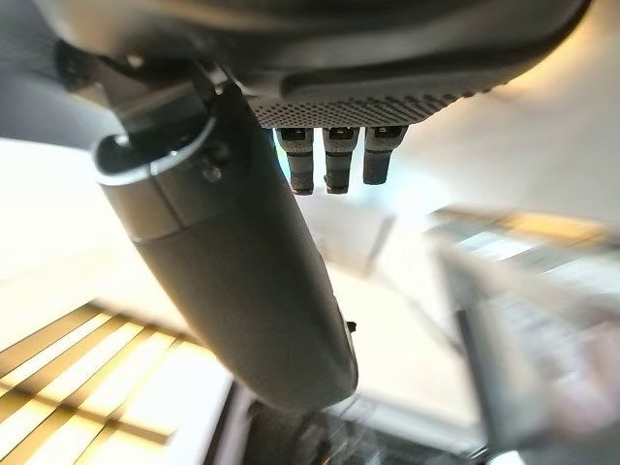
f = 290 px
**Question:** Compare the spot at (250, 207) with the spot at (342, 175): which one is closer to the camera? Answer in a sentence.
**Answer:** The closer one is the spot at (250, 207).

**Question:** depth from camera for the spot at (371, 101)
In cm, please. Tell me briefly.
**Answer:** About 6.5 centimetres.

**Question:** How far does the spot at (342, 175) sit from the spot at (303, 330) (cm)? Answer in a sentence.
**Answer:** It comes to 11.1 centimetres.

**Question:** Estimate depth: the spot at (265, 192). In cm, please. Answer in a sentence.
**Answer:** Its depth is about 6.3 centimetres.

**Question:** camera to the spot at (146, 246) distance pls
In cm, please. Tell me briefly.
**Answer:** About 6.3 centimetres from the camera.

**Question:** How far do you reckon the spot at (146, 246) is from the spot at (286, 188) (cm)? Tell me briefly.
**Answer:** 3.4 centimetres

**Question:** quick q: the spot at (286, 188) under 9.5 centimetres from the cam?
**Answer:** Yes.

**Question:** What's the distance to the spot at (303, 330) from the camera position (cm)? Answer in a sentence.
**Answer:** It's roughly 7.8 centimetres from the lens.

